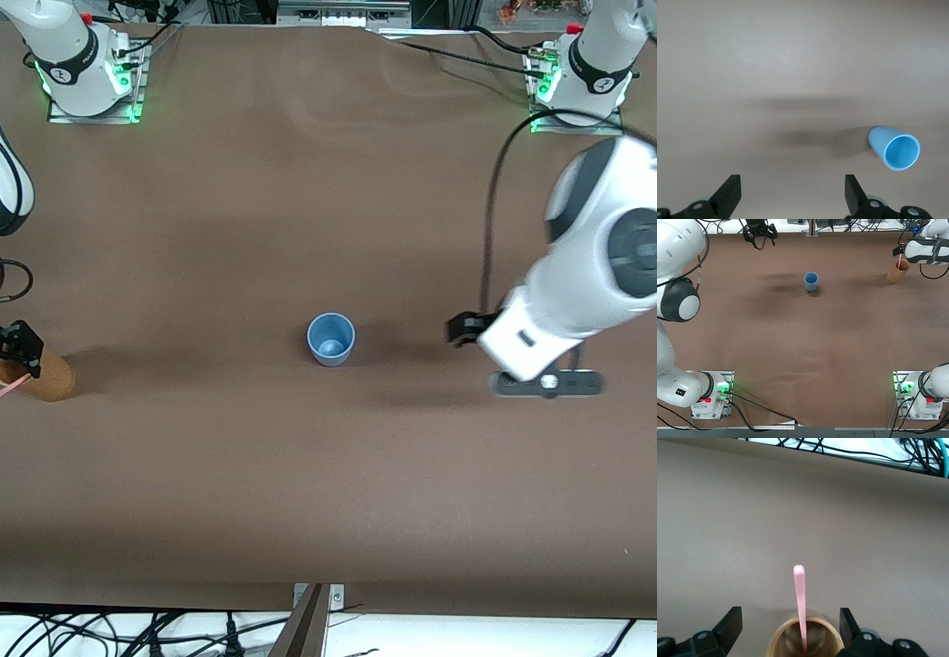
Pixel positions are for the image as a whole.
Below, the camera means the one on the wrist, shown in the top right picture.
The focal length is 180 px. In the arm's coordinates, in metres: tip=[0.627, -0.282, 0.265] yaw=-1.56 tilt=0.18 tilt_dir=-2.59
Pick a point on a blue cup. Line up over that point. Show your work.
Blue cup: pixel (895, 148)
Where the gripper would land: (789, 111)
Error right in the image ~ 0.256 m
Error up in the image ~ -0.098 m
Image right, in the arm's axes = (cos(yaw), sin(yaw)) = (cos(-1.56), sin(-1.56)) = (0.011, -1.000)
Image up, in the arm's axes = (-sin(yaw), cos(yaw)) = (1.000, 0.011)
Move = error right * image right + error up * image up = 0.256 * (0.011, -1.000) + (-0.098) * (1.000, 0.011) = (-0.095, -0.257) m
Goal = tip + move = (0.627, -0.282) + (-0.095, -0.257) = (0.532, -0.539) m
Length of the move = sqrt((-0.095)**2 + (-0.257)**2) = 0.274 m
Lined up before the move (within 0.02 m)? 0.274 >= 0.02, so no
